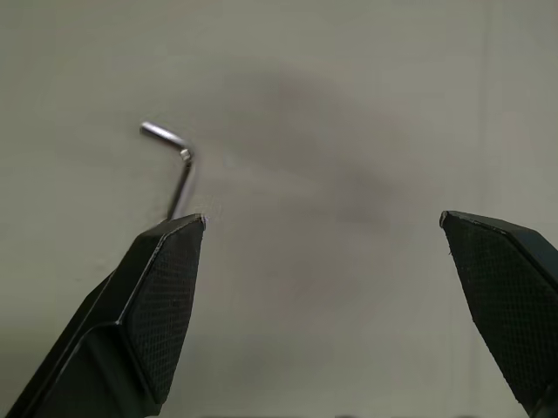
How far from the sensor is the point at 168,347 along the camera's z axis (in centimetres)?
7.1

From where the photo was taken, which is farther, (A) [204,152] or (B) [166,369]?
(A) [204,152]

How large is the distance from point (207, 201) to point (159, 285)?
8.1 cm

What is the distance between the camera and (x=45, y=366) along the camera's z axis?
0.052m

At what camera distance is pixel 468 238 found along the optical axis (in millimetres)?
88

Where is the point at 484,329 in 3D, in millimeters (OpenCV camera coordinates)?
(49, 29, 80)

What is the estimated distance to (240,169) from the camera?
157 millimetres

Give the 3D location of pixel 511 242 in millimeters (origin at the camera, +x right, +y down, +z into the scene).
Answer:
(49, 7, 71)

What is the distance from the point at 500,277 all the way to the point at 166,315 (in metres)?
0.072

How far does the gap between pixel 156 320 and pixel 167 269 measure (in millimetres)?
11

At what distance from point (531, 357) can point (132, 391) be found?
0.075 m

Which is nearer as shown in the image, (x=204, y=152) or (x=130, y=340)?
(x=130, y=340)

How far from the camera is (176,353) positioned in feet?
0.245

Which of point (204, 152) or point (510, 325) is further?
point (204, 152)

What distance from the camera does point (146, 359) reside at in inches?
2.48

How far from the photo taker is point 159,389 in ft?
0.221

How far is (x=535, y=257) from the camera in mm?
66

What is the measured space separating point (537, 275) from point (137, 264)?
0.076m

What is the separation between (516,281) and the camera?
69mm

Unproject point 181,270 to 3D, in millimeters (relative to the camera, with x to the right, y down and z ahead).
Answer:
(-22, 15, 81)
